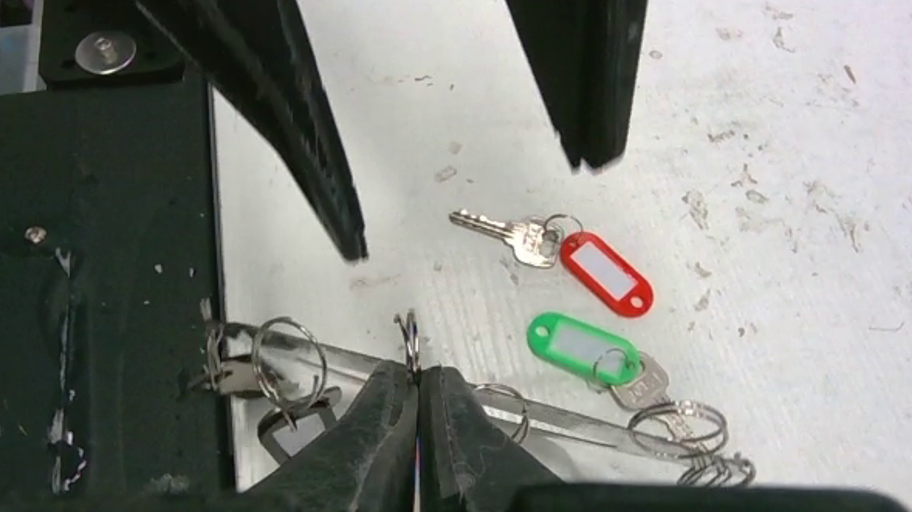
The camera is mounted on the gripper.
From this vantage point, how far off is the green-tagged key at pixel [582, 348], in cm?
28.8 cm.
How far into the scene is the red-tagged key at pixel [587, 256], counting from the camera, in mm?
309 mm.
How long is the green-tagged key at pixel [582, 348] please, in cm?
4.9 cm.
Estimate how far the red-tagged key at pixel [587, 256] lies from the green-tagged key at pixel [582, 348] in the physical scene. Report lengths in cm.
4.7 cm.
